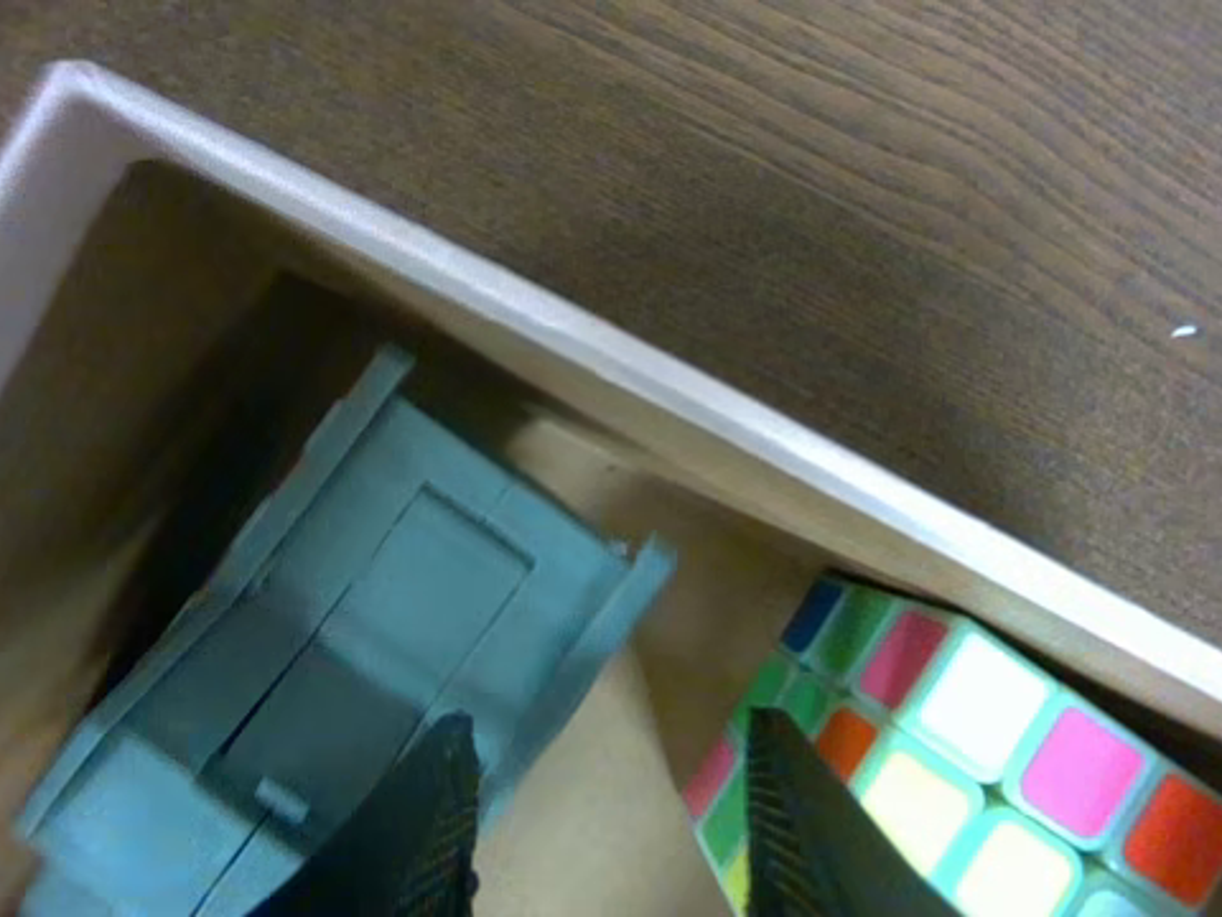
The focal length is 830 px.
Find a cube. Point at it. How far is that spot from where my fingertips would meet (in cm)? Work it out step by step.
Where the fingertips would meet: at (586, 759), depth ≈ 9.5 cm
Cube: at (1080, 767), depth ≈ 12.9 cm
Forward = object depth − fingertip depth = 12.9 − 9.5 = 3.4 cm
Right of the fingertips ≈ 7.8 cm
Down from the fingertips ≈ 1.4 cm
Straight-line distance = √(forward² + right² + down²) = √(3.4² + 7.8² + 1.4²) = 8.6 cm
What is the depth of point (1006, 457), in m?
0.182
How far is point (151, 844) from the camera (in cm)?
10.1
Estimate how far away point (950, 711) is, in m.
0.128
